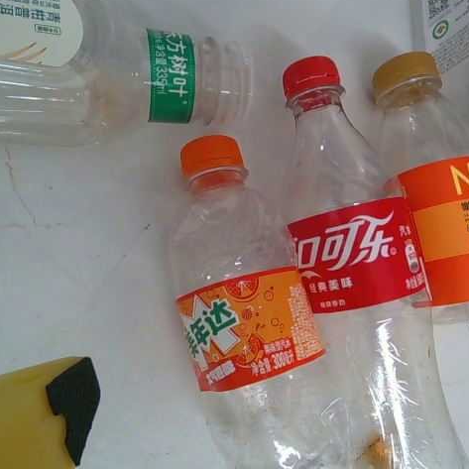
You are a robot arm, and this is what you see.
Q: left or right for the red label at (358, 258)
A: right
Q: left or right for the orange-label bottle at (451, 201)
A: right
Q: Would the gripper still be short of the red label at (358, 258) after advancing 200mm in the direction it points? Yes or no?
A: No
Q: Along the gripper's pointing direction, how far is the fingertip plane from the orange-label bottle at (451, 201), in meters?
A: 0.12
